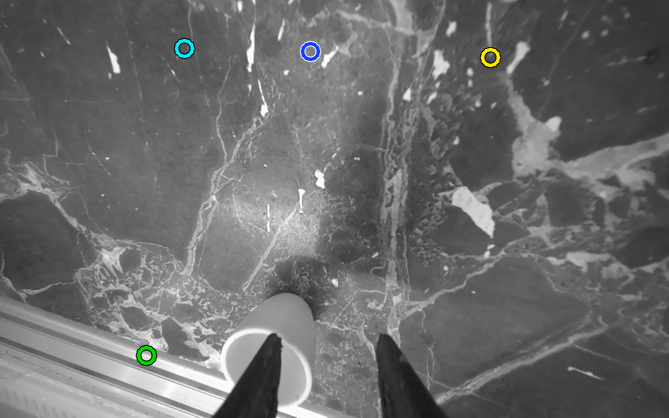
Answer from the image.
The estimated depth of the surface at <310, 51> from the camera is 10.3cm.
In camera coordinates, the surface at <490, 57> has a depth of 9.2cm.
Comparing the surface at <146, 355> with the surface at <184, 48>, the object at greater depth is the surface at <146, 355>.
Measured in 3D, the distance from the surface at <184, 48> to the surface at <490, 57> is 13.4cm.
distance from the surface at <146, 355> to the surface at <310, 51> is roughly 22.9cm
